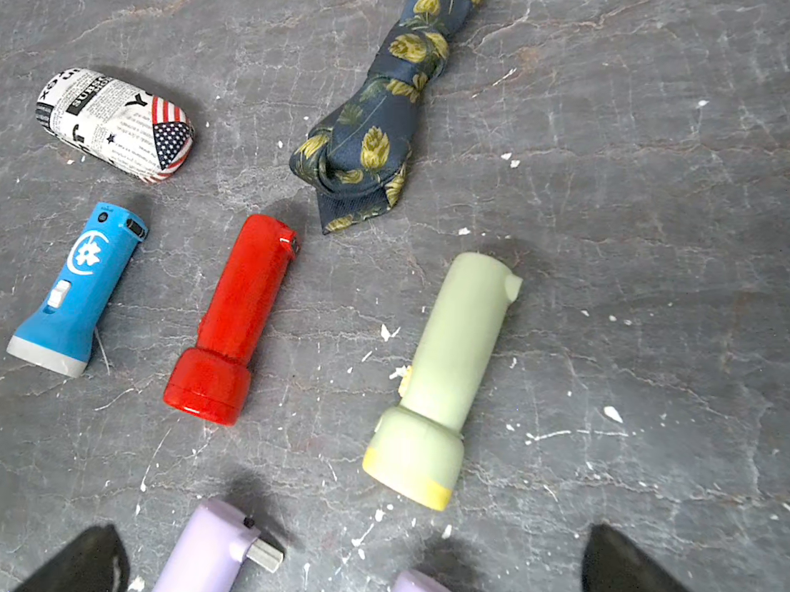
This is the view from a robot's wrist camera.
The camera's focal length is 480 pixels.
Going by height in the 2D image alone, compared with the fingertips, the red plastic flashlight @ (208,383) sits higher.
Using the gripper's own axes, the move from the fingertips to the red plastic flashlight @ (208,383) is 86 mm left, 83 mm down and 153 mm forward.
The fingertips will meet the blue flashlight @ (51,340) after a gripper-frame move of 200 mm left, 87 mm down and 197 mm forward.
